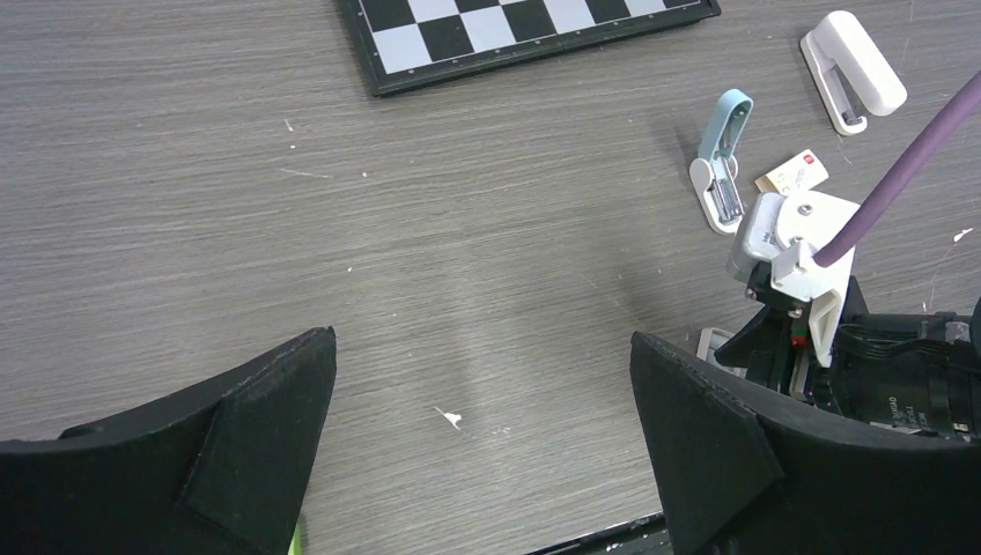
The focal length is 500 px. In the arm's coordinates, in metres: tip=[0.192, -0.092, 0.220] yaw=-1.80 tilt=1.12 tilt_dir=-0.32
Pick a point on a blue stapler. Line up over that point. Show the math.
Blue stapler: pixel (713, 170)
Going straight down, the gripper lands at: (433, 376)
Error right in the image ≈ 0.216 m
Error up in the image ≈ 0.162 m
Image right, in the arm's axes = (cos(yaw), sin(yaw)) = (cos(-1.80), sin(-1.80)) = (-0.227, -0.974)
Image up, in the arm's axes = (-sin(yaw), cos(yaw)) = (0.974, -0.227)
Move = error right · image right + error up · image up = 0.216 · (-0.227, -0.974) + 0.162 · (0.974, -0.227) = (0.109, -0.247) m
Target = tip + move = (0.192, -0.092) + (0.109, -0.247) = (0.301, -0.339) m
Length of the move = √(0.109² + (-0.247)²) = 0.270 m
Lined up already (within 0.02 m)? 0.270 ≥ 0.02, so no
